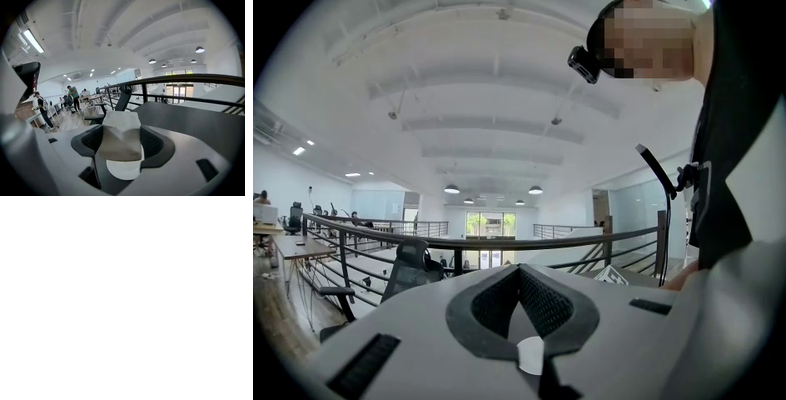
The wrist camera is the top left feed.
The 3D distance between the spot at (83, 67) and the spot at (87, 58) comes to 56 cm.
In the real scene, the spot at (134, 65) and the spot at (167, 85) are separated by 583 cm, point to point.
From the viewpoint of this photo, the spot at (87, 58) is 266 cm away.
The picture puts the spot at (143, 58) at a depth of 506 cm.
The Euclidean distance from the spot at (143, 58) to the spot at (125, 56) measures 241 cm.
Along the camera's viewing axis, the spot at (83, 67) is 266 cm out.
